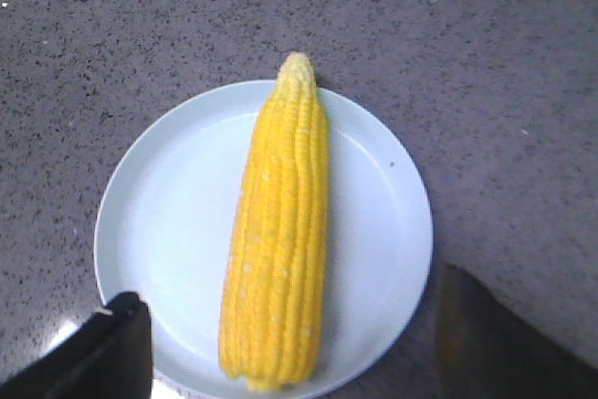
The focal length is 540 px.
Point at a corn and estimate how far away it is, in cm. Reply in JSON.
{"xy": [273, 287], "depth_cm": 26.0}
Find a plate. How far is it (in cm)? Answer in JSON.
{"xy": [168, 205], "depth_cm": 32.4}
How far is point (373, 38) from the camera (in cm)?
35.9
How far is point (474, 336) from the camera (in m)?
0.10
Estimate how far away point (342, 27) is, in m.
0.36
